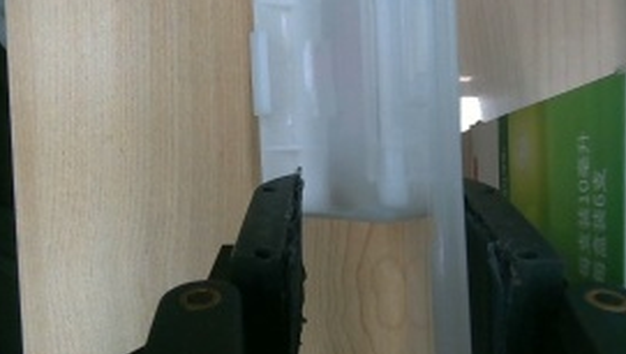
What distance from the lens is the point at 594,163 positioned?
3.14 inches

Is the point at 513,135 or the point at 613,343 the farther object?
the point at 513,135

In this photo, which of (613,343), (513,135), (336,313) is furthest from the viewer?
(336,313)

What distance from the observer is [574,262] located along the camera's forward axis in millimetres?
76

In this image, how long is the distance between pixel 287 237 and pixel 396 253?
3.60 inches

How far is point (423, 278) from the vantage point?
0.167 m

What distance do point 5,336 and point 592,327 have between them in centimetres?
23.7

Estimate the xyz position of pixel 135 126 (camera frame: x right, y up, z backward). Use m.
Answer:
(-0.061, 0.017, -0.175)

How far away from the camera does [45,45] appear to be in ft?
0.580

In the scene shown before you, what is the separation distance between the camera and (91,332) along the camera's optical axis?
17.7cm

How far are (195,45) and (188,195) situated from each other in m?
0.051

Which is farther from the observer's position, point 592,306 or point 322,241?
point 322,241

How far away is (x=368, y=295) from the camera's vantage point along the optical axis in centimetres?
16.9

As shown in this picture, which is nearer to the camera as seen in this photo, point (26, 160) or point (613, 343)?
point (613, 343)

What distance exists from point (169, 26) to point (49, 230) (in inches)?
3.25

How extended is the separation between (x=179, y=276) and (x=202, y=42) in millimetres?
81

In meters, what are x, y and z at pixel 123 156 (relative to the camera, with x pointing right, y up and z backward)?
(-0.065, 0.007, -0.175)

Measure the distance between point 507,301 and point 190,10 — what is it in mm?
144

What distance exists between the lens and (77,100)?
0.176m

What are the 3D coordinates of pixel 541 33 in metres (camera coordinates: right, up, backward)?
(0.076, 0.047, -0.164)

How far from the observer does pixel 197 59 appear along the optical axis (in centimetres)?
17.3

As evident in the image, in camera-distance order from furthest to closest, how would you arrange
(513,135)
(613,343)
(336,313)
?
(336,313) → (513,135) → (613,343)

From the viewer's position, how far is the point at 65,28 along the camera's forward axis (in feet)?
0.578
